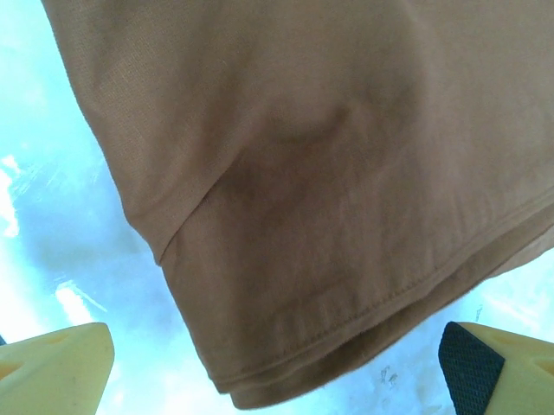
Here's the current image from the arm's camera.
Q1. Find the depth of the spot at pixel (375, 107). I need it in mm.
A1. 121 millimeters

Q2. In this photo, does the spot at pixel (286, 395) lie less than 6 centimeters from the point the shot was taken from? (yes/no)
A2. no

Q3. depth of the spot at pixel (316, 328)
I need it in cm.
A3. 10.8 centimeters

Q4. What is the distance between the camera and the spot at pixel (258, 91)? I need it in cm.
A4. 11.2 centimeters

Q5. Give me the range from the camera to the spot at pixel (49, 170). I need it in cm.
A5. 10.6 centimeters

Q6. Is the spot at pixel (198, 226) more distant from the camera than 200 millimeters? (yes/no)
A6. no

